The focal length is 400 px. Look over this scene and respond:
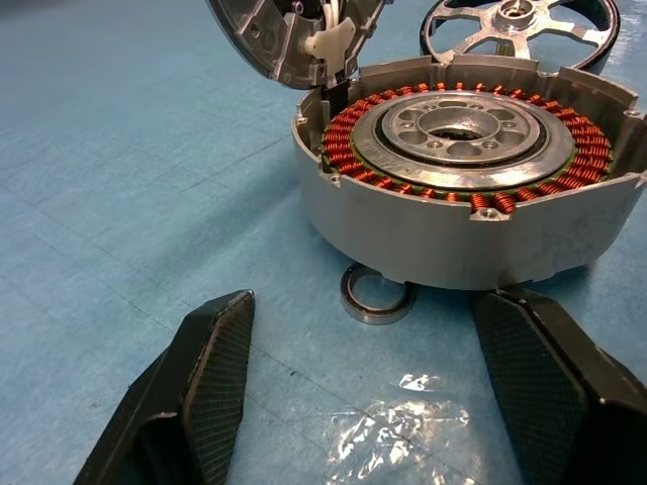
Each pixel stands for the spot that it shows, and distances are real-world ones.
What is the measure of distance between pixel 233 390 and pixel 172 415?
2.8 cm

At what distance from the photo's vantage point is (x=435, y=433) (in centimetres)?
8.7

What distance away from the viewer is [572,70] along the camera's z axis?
0.13 meters

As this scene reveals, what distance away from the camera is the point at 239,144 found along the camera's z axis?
17.4 cm

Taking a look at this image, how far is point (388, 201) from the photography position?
0.295 ft

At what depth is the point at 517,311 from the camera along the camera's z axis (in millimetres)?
83

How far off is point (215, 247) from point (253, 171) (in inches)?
1.67

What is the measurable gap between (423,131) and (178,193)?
0.09m

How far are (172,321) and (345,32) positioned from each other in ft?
0.32

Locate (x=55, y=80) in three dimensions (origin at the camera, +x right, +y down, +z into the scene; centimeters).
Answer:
(-16.2, -10.1, 23.7)

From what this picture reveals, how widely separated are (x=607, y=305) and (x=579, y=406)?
5.9cm

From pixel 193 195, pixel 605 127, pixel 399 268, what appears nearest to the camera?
pixel 399 268

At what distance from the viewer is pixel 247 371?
9.9cm

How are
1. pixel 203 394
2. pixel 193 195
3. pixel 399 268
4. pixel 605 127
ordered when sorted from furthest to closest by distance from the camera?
pixel 193 195 → pixel 605 127 → pixel 399 268 → pixel 203 394

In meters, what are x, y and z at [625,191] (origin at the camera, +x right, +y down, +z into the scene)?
(0.067, -0.012, 0.088)

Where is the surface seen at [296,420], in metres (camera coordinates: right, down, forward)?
(-0.006, 0.040, 0.091)

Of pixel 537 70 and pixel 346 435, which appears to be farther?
pixel 537 70

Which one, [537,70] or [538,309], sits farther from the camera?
[537,70]

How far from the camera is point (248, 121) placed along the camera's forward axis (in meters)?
0.19

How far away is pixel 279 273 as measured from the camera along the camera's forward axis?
12.1cm

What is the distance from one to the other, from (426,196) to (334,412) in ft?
0.18

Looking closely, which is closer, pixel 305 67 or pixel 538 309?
pixel 538 309

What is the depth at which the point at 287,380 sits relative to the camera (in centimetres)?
9.7
